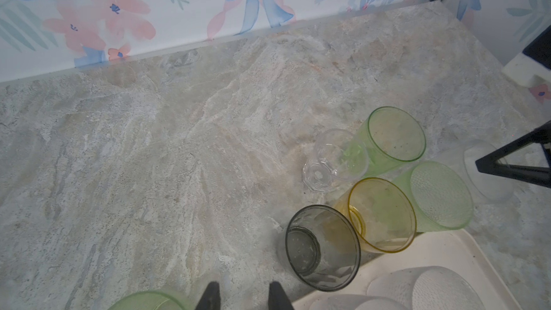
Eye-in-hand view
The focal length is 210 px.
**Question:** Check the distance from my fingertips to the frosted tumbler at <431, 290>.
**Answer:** 20.3 cm

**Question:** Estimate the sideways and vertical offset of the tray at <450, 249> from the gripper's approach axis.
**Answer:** right 28.5 cm / down 13.4 cm

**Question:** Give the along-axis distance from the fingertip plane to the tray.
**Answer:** 15.1 cm

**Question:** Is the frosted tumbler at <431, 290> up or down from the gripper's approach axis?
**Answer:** down

